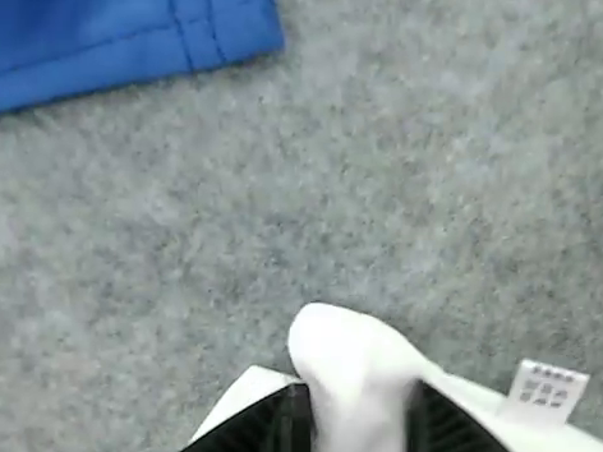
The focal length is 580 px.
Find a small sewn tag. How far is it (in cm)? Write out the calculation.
Pixel: (546, 388)
Opposite edges: (512, 387), (574, 404)
Apparent size = √((574 - 512)² + (404 - 387)²) = 64 px
True size ≈ 1.5 cm
Depth = focal length × true size / apparent size = 580 × 1.5 / 64 = 13.6 cm
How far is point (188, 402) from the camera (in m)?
0.13
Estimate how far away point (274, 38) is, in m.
0.11
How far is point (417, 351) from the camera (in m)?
0.13
